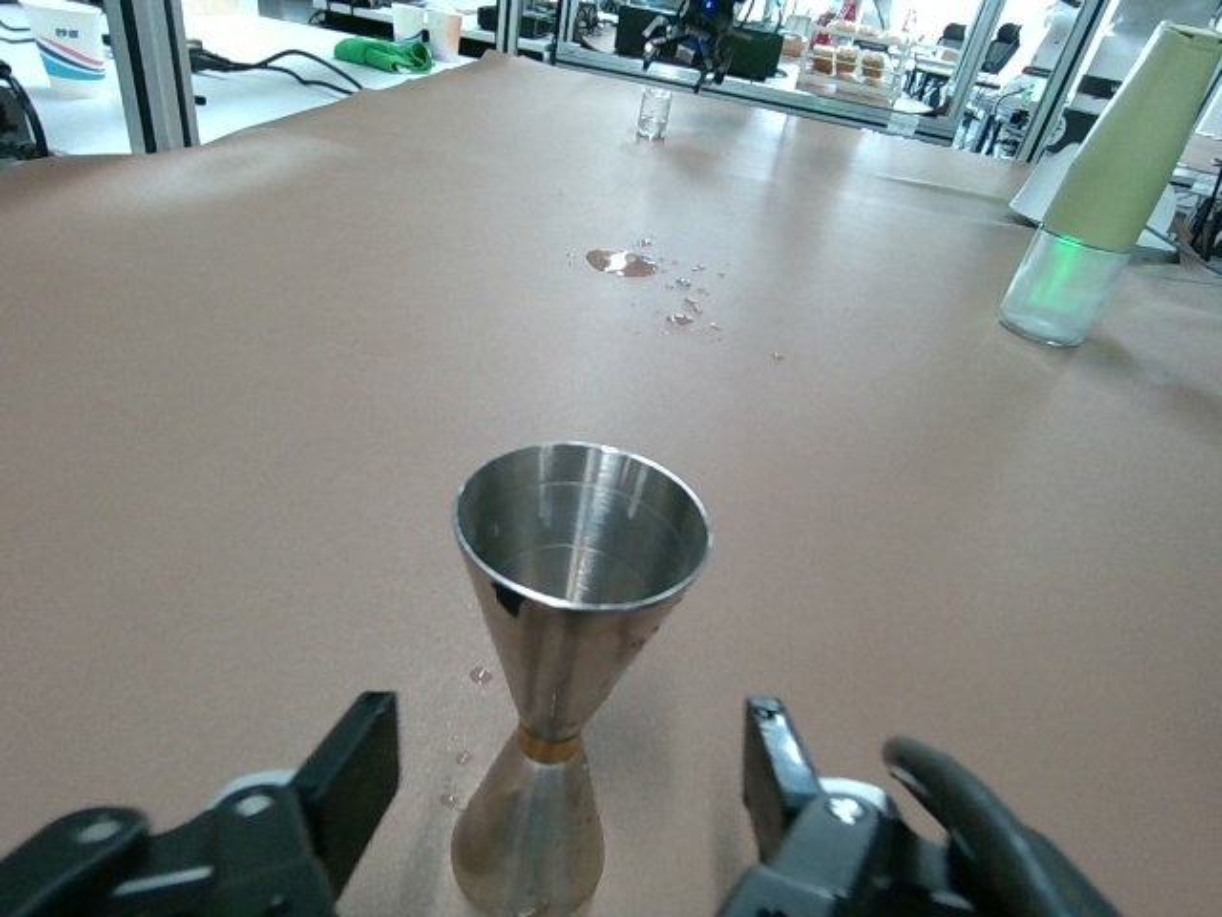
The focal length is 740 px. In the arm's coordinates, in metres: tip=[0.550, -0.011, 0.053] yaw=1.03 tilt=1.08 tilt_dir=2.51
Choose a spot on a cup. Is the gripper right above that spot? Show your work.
Cup: pixel (569, 648)
Where the gripper would land: (567, 762)
Error right in the picture ≈ -0.005 m
Error up in the picture ≈ -0.017 m (as if seen from straight overhead; perspective puts the point's pixel above the landing spot)
Picture right, in the arm's axes = (cos(yaw), sin(yaw)) = (cos(1.03), sin(1.03)) = (0.515, 0.857)
Picture up, in the arm's axes = (-sin(yaw), cos(yaw)) = (-0.857, 0.515)
Move = error right * picture right + error up * picture up = -0.005 * (0.515, 0.857) + (-0.017) * (-0.857, 0.515) = (0.012, -0.013) m
Target = tip + move = (0.550, -0.011) + (0.012, -0.013) = (0.562, -0.024) m
Length of the move = sqrt(0.012^2 + (-0.013)^2) = 0.018 m
Lined up (within 0.02 m)? 0.018 < 0.02, so yes
